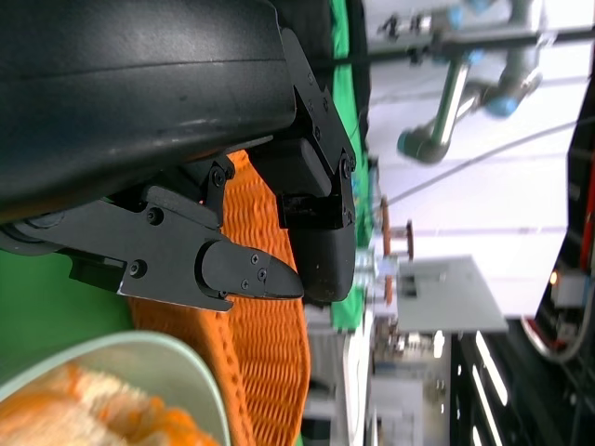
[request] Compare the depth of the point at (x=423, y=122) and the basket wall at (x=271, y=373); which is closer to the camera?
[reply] The basket wall at (x=271, y=373)
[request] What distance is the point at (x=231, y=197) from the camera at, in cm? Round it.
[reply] 36 cm
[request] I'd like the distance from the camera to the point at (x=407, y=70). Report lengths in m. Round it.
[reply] 1.72 m
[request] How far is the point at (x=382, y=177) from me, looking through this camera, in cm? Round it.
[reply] 207 cm
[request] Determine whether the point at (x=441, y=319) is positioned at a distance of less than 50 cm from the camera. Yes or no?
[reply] No
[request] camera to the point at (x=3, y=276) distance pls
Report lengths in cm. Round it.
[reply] 18 cm
